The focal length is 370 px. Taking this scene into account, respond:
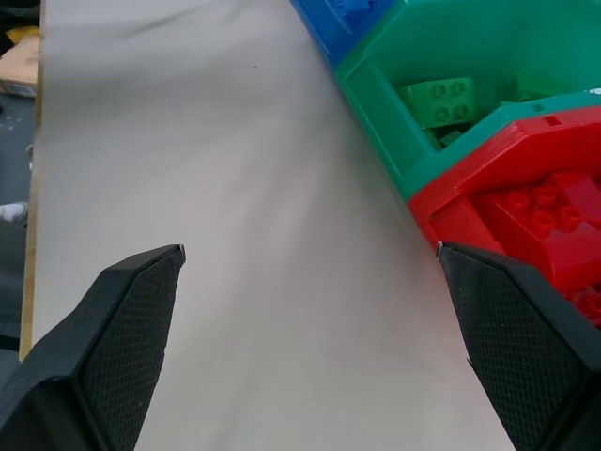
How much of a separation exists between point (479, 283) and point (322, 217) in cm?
16.1

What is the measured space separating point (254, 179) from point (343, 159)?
0.065m

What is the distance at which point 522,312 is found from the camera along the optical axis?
0.068m

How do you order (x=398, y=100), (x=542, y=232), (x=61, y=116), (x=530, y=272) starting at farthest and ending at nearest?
(x=61, y=116), (x=398, y=100), (x=542, y=232), (x=530, y=272)

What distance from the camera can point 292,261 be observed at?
0.223 metres

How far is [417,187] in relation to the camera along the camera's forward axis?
205 mm

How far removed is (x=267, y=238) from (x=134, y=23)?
289 millimetres

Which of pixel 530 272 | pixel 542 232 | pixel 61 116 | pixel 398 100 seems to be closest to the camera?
pixel 530 272

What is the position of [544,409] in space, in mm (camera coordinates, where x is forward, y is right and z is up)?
(62, 42, -31)

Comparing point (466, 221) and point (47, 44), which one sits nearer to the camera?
point (466, 221)

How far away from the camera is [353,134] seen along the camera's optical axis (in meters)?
0.281

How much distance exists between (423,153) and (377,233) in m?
0.057

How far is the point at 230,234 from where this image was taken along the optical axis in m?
0.233

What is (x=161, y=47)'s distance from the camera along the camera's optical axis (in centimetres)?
34.7

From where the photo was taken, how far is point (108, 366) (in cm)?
6.1

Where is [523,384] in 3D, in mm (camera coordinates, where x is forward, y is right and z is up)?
(67, 42, -29)

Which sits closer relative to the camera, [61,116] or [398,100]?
[398,100]

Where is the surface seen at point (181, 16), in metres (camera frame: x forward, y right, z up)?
(0.378, -0.117, 0.215)

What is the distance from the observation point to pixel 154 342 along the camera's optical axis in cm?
8.1

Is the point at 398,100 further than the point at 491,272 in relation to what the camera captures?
Yes

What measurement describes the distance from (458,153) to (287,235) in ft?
0.355

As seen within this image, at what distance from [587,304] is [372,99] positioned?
160 millimetres

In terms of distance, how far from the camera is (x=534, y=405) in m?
0.064
